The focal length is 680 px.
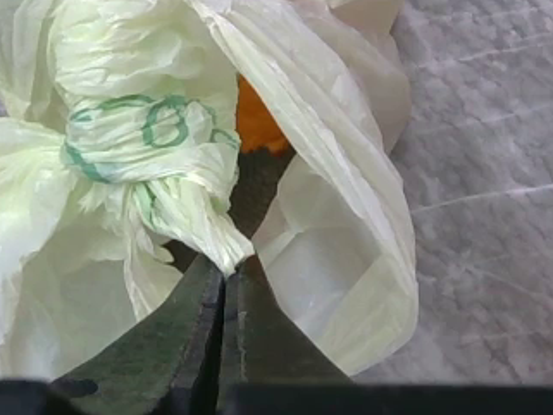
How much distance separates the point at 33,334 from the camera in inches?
6.50

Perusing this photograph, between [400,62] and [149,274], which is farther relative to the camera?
[400,62]

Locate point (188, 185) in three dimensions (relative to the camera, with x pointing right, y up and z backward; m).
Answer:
(-0.018, 0.005, -0.138)

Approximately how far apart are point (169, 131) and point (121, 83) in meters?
0.01

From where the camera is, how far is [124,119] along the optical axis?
0.451ft

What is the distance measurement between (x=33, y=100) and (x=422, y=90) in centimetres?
25.0

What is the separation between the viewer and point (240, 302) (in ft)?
0.36

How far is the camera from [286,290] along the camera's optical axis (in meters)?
0.18

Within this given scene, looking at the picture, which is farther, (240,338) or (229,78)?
(229,78)

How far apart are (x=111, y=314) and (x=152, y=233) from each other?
30 millimetres

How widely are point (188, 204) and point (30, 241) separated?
0.136 feet

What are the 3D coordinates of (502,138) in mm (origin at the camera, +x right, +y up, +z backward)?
(119, 37, -361)

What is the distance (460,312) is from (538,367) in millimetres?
50

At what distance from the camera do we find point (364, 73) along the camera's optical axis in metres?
0.25

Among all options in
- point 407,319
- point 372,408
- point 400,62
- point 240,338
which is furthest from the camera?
point 400,62

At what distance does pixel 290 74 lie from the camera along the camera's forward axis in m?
0.15

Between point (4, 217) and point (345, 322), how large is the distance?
87 millimetres

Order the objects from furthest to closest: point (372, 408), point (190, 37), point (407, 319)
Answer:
point (407, 319) → point (190, 37) → point (372, 408)

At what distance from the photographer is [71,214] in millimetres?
150

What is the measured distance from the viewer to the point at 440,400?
3.4 centimetres

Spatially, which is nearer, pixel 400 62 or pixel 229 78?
pixel 229 78

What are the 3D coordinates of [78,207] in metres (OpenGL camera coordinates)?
(-0.044, 0.000, -0.150)

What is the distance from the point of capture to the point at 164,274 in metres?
0.15
